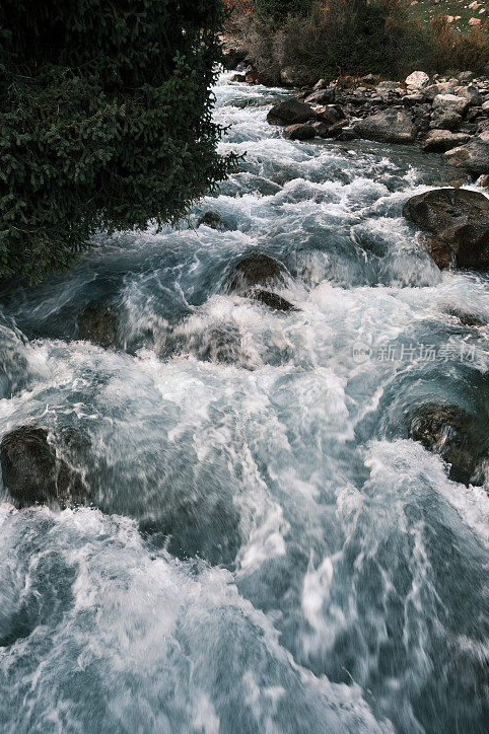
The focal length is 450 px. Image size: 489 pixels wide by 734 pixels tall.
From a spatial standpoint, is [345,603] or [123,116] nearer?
[345,603]

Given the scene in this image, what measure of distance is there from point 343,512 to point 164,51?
5.08 metres

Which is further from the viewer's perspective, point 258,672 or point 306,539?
point 306,539

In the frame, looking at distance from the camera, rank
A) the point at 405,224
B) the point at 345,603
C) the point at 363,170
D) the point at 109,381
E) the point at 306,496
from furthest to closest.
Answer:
the point at 363,170 → the point at 405,224 → the point at 109,381 → the point at 306,496 → the point at 345,603

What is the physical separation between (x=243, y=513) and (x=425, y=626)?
4.91 feet

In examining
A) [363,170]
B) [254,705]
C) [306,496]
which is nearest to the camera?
[254,705]

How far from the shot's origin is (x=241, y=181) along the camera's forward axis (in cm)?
953

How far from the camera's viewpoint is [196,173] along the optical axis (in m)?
5.30

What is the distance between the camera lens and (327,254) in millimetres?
7049

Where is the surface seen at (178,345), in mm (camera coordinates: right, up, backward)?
(-836, 278, -5692)

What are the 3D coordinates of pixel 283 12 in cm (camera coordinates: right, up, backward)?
(181, 1648, -2054)

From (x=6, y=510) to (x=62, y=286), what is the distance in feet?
11.7

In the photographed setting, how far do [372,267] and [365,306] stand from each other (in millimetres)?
1092

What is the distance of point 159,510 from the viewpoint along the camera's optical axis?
378 cm

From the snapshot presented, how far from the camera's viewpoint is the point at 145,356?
5.57 metres

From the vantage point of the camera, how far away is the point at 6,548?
3.40 metres

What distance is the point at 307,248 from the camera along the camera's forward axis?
7149 mm

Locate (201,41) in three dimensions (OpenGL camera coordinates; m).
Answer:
(-0.51, 3.89, -5.27)

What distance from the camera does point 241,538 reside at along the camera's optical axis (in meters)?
3.67

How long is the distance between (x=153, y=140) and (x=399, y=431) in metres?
3.92

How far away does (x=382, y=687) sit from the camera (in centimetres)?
289

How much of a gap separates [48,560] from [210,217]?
629 centimetres
